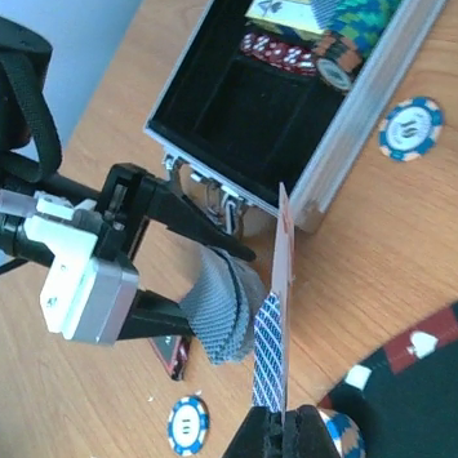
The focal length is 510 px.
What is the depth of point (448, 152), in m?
0.282
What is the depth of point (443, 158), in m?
0.283
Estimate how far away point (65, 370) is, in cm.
48.3
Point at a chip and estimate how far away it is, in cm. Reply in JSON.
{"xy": [190, 414], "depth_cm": 35.4}
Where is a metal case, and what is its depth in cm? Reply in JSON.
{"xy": [341, 143], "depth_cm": 30.6}
